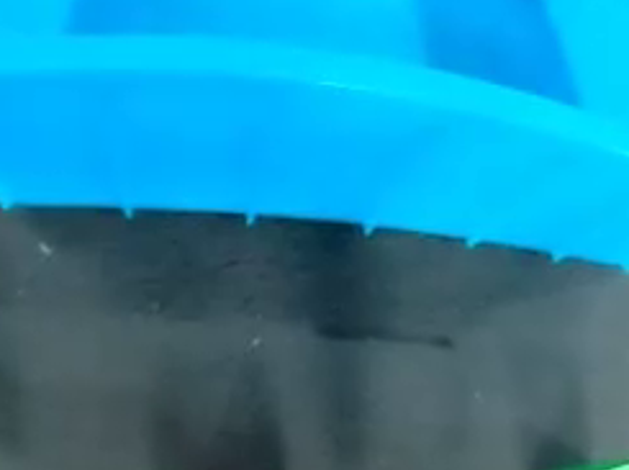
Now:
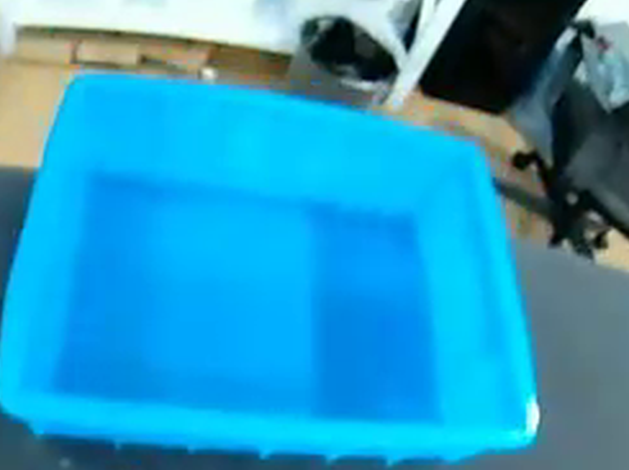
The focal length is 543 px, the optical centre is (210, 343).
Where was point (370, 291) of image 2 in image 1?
[490, 42]
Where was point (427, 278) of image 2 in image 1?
[558, 41]
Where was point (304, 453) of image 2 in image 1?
[426, 232]
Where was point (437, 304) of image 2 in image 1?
[578, 67]
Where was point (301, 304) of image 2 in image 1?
[400, 42]
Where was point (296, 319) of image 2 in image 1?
[395, 58]
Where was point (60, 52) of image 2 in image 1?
out of view
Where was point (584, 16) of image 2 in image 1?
out of view
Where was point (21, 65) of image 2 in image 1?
out of view
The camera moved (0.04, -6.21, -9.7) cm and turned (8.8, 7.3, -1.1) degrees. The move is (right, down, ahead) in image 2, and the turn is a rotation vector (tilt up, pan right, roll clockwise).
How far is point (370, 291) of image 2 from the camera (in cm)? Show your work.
In image 1: (490, 42)
Lens distortion: too large to triangulate
Depth by eye ≈ 30.2 cm
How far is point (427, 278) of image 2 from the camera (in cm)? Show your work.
In image 1: (558, 41)
Lens distortion: too large to triangulate
Depth by eye ≈ 31.1 cm
